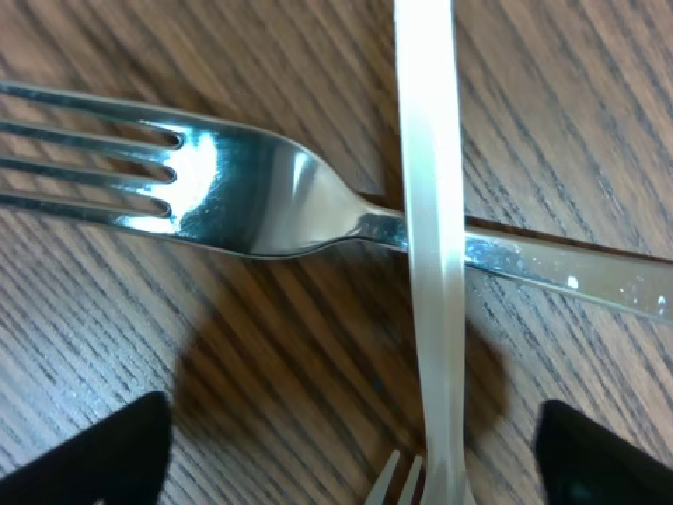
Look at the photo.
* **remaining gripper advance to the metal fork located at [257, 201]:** 1.6 cm
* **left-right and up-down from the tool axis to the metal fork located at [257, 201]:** left by 1.9 cm; up by 4.1 cm
